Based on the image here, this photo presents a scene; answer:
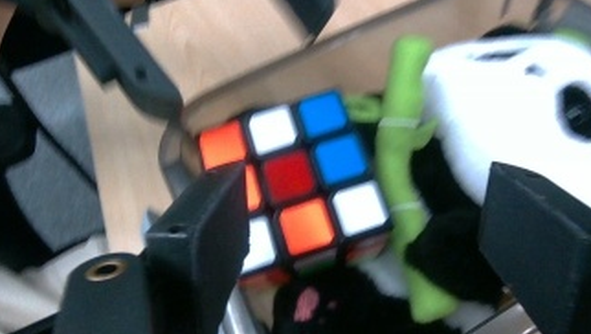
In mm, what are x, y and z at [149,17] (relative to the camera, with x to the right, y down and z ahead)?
(-175, -181, 498)

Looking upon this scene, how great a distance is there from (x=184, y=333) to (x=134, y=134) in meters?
0.344

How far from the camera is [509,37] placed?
221mm

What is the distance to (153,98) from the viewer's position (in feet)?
0.377

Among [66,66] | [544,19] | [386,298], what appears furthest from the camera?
[66,66]

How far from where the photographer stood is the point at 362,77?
0.227 metres

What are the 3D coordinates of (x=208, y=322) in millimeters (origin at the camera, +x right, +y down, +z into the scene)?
(-15, 27, 71)

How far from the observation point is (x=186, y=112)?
199mm

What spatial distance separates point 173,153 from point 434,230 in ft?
0.388

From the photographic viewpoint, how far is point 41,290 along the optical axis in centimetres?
36.2

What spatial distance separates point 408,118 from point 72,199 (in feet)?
3.652

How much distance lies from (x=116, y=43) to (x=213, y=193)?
0.200 ft

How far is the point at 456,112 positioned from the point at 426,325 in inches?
3.66

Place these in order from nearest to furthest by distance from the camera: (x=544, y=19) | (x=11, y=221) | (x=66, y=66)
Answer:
(x=544, y=19), (x=11, y=221), (x=66, y=66)

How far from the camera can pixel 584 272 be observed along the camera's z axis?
6.0 cm

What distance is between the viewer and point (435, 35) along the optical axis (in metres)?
0.235

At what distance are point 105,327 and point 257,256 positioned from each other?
0.271 feet

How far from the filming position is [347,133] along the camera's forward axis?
144mm

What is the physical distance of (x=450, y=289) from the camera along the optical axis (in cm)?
14.5

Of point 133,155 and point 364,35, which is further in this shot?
point 133,155

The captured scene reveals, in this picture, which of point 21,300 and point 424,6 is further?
point 21,300

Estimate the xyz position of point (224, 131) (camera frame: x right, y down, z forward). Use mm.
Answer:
(-25, -13, 144)

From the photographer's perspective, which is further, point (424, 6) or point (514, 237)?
point (424, 6)
